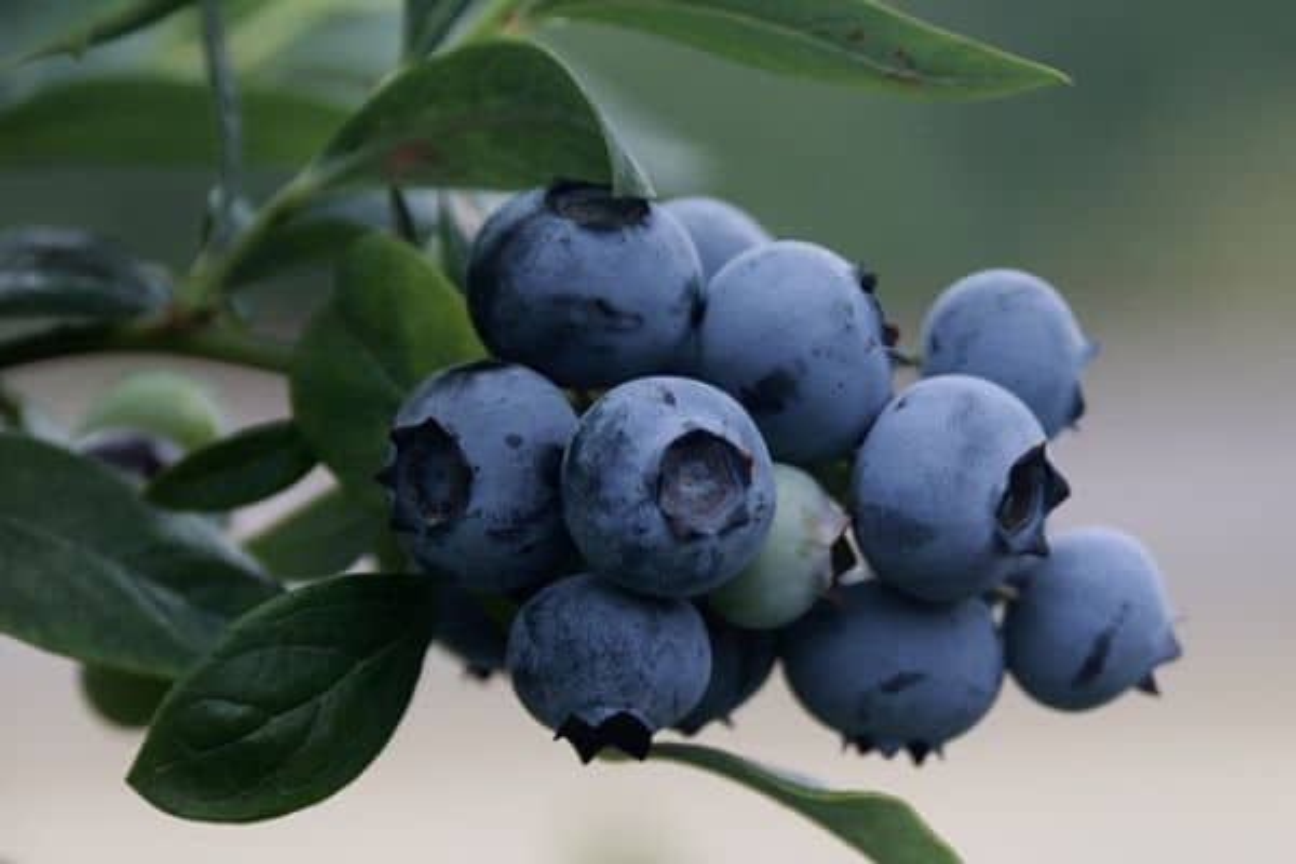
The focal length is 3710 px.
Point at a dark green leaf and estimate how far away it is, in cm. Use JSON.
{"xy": [478, 128], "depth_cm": 25.7}
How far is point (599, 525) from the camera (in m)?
0.234
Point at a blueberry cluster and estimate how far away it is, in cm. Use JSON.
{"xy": [737, 489], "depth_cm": 23.5}
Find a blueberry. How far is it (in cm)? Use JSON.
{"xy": [482, 476], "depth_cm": 23.8}
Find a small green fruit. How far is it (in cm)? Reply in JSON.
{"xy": [787, 558], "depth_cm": 24.4}
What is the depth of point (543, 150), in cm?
25.2
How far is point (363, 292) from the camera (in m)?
0.263
